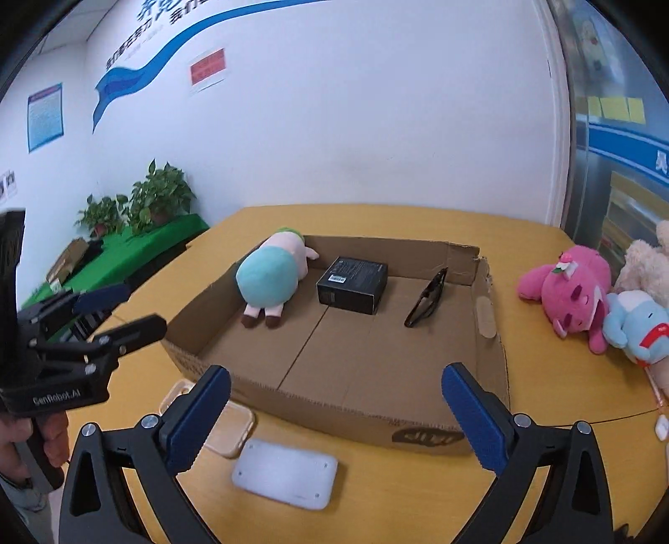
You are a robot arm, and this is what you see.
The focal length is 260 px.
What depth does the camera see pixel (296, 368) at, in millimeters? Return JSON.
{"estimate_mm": 345}

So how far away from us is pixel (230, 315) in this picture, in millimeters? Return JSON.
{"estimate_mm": 449}

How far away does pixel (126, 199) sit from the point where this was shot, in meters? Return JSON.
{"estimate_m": 0.929}

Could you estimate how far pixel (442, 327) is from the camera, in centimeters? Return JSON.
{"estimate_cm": 37.6}

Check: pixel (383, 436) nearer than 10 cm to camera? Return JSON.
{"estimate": false}

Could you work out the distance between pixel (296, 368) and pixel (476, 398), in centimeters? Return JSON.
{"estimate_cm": 29.7}

